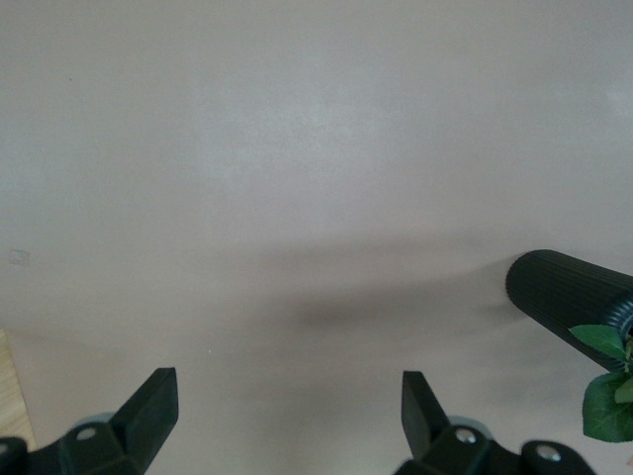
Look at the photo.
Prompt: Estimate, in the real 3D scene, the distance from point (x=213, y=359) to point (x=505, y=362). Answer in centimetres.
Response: approx. 42.6 cm

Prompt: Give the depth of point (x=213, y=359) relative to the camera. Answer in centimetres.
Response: approx. 55.9 cm

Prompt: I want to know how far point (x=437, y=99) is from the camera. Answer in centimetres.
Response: approx. 49.7 cm

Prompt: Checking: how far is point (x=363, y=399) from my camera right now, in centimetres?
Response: approx. 56.5 cm

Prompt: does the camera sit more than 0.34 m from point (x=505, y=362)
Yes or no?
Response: yes

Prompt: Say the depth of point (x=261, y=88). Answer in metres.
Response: approx. 0.500 m

